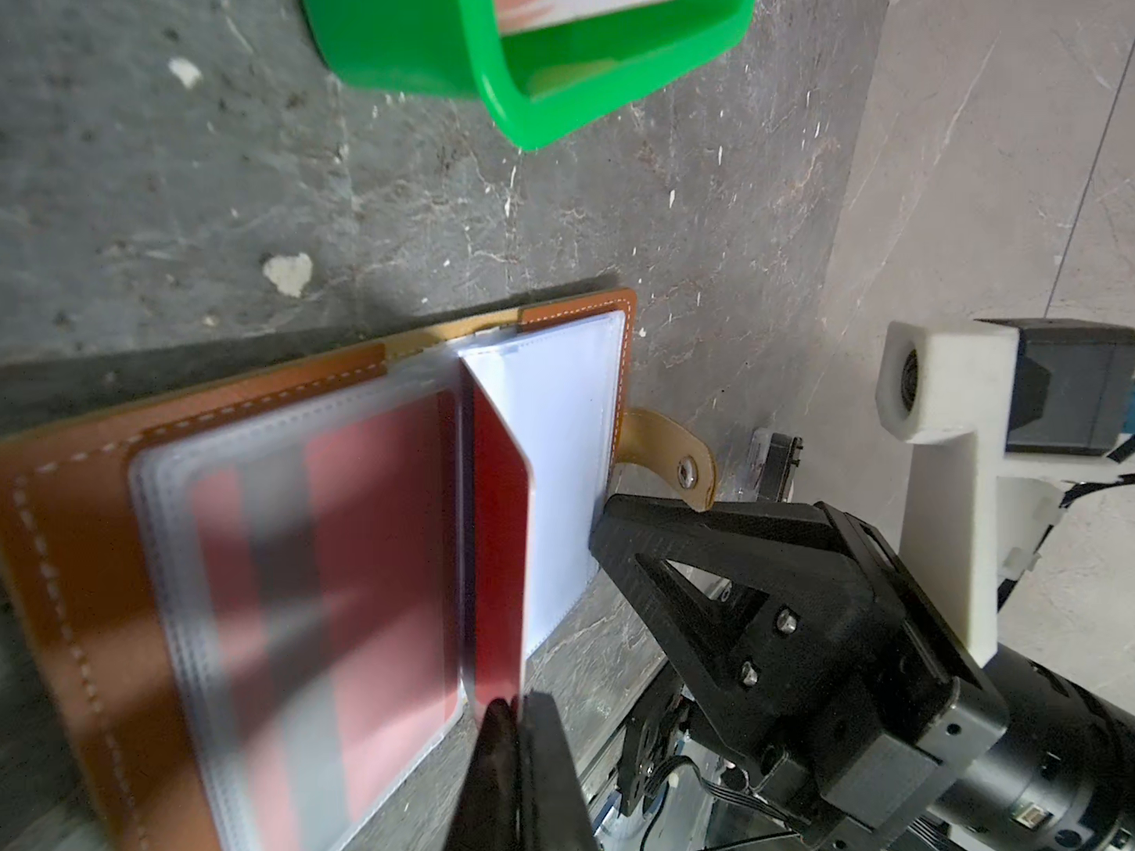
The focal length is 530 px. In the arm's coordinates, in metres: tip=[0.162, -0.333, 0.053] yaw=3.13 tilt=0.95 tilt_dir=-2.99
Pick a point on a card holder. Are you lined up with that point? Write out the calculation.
Card holder: pixel (48, 558)
Spot straight below the gripper: (386, 653)
Gap right in the image ≈ -0.047 m
Gap up in the image ≈ 0.043 m
Image right, in the arm's axes = (cos(yaw), sin(yaw)) = (cos(3.13), sin(3.13)) = (-1.000, 0.012)
Image up, in the arm's axes = (-sin(yaw), cos(yaw)) = (-0.012, -1.000)
Move = gap right · image right + gap up · image up = -0.047 · (-1.000, 0.012) + 0.043 · (-0.012, -1.000) = (0.046, -0.044) m
Goal = tip + move = (0.162, -0.333) + (0.046, -0.044) = (0.208, -0.377) m
Distance to move = √(0.046² + (-0.044)²) = 0.064 m
Lined up (within 0.02 m)? 0.064 ≥ 0.02, so no
